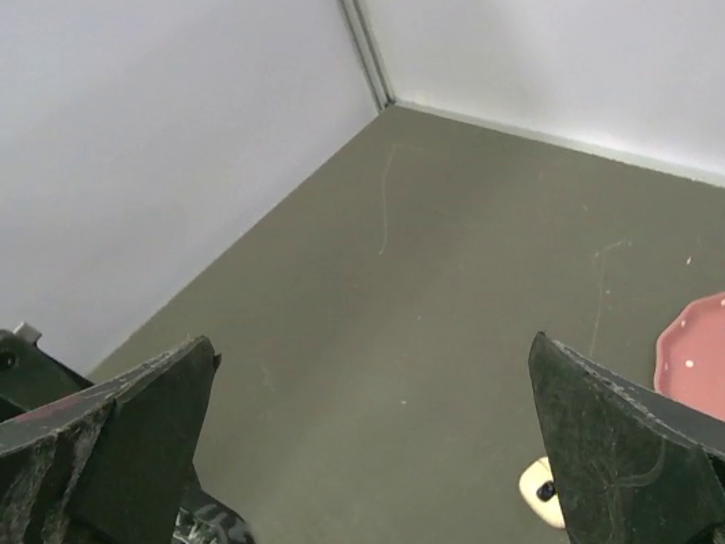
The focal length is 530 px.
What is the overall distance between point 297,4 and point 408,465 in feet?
2.225

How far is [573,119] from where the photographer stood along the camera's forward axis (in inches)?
28.22

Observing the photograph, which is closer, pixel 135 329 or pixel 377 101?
pixel 135 329

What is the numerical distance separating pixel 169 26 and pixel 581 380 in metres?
0.742

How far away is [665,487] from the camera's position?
0.078 metres

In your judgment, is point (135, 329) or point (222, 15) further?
point (135, 329)

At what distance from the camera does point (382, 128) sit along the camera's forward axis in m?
0.905

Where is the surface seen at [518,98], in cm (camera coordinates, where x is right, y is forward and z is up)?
(22.7, 76.3, 25.1)

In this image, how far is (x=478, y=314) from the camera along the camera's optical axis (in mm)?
591

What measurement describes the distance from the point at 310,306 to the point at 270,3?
1.480 ft

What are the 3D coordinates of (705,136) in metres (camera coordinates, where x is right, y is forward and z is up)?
(0.398, 0.597, 0.157)

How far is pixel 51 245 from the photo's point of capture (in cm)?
70.0

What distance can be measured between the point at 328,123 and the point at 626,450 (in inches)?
35.37

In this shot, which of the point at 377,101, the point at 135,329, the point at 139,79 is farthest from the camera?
the point at 377,101

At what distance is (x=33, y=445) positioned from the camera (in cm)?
7.6

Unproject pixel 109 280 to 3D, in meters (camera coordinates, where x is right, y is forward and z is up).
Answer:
(-0.359, 0.768, -0.013)

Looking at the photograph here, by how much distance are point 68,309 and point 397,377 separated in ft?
1.572

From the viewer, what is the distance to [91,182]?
70.6cm

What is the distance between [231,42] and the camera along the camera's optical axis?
76.4cm

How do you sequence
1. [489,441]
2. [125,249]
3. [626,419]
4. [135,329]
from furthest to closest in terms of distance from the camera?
[135,329] → [125,249] → [489,441] → [626,419]

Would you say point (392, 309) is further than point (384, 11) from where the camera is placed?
No

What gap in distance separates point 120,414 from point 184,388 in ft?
0.101

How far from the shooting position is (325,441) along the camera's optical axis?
0.553 m
